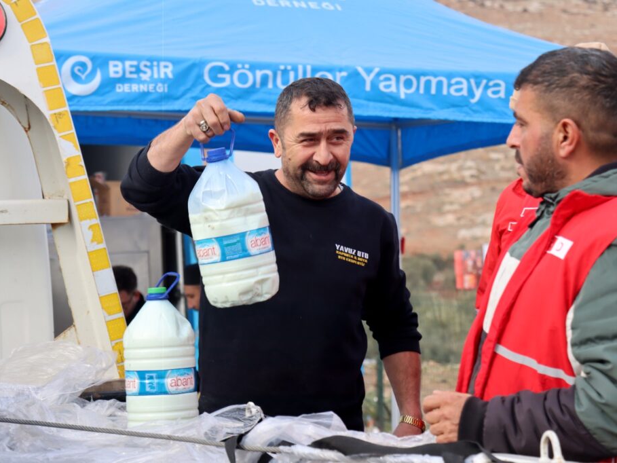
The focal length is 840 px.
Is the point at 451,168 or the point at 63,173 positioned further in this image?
the point at 451,168

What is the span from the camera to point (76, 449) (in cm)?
237

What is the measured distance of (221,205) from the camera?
2709 mm

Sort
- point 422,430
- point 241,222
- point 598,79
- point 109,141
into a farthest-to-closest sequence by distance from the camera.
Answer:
point 109,141 → point 422,430 → point 241,222 → point 598,79

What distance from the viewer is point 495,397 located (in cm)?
191

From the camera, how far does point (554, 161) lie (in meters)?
2.04

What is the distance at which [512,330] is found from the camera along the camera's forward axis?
203 centimetres

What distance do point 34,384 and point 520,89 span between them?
1.94 metres

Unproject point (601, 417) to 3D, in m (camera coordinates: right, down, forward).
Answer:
(0.61, 0.39, 1.77)

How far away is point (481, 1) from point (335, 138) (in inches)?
1622

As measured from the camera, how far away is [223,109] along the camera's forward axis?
2.75 meters

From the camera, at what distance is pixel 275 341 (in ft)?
9.90

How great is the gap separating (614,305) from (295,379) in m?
1.49

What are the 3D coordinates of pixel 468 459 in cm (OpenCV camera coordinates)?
(33, 47, 175)

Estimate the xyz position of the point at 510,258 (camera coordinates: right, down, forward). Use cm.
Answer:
(53, 7, 220)

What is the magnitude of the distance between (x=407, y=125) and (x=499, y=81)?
1585 mm

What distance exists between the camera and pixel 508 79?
5.67 meters

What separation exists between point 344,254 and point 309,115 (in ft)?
1.75

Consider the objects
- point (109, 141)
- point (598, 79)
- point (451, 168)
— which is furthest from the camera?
point (451, 168)

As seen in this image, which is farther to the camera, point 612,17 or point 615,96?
point 612,17

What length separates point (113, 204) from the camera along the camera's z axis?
7.72m

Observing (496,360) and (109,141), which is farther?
(109,141)

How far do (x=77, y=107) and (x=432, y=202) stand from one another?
29350mm
